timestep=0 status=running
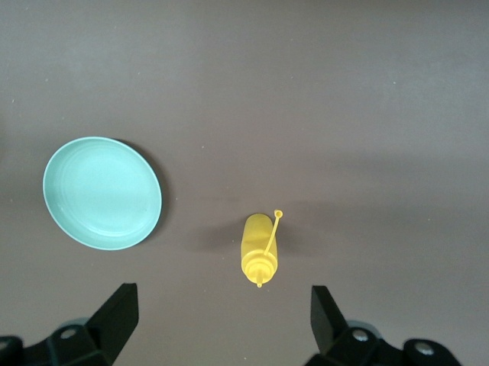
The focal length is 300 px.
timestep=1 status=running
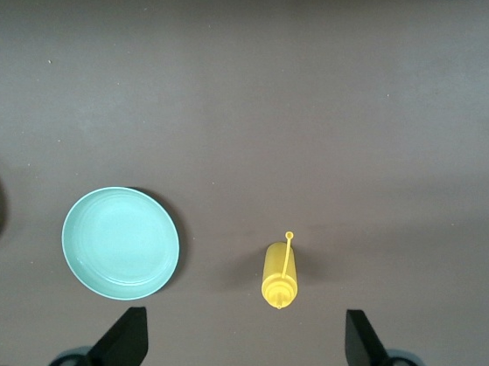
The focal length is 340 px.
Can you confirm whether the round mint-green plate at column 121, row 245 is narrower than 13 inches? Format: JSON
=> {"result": true}
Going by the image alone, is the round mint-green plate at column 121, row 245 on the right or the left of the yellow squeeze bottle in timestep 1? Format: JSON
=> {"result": "left"}
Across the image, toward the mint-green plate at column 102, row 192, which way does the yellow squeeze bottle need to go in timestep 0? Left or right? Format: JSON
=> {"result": "left"}
